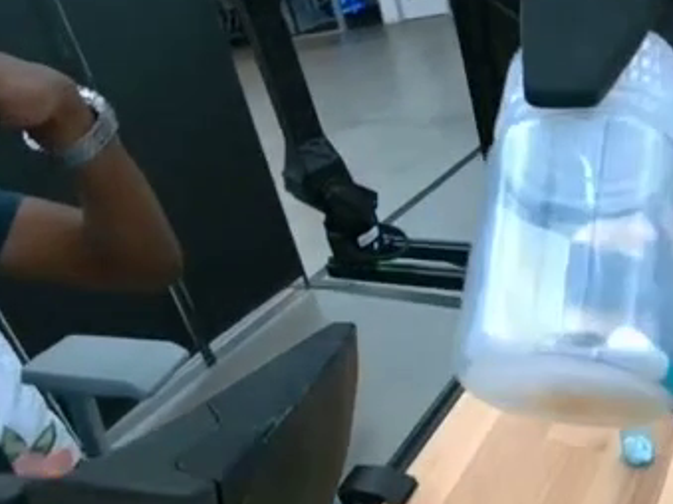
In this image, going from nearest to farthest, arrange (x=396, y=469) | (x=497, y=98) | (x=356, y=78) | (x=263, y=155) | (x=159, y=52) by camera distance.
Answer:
(x=396, y=469) → (x=497, y=98) → (x=159, y=52) → (x=263, y=155) → (x=356, y=78)

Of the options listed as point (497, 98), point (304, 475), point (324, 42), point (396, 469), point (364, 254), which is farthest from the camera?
point (324, 42)

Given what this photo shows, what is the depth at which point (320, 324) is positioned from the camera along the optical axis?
2419 millimetres

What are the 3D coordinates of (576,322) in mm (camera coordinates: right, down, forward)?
(33, 10, 83)

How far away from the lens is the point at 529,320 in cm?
8.6

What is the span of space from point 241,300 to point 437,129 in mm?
1965

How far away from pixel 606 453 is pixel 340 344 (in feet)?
1.35

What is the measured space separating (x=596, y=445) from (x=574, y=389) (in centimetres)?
41.3

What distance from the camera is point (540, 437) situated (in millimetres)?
472

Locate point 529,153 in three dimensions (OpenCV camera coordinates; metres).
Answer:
(0.029, -0.015, 0.093)

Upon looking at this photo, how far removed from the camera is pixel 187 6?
2.20m

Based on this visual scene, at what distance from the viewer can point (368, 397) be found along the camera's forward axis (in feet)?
6.37

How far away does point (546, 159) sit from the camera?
0.300 feet

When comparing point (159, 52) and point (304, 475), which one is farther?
point (159, 52)

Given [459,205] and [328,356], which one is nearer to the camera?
[328,356]

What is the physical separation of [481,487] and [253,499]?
1.393ft

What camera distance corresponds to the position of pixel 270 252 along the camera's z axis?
8.437 ft

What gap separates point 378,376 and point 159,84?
1170mm

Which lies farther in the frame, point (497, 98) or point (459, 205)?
point (459, 205)

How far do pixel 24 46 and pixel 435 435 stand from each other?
70.99 inches

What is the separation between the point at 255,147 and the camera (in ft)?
8.06

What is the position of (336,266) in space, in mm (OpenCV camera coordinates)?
(3, 18, 804)

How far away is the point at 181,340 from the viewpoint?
2338mm
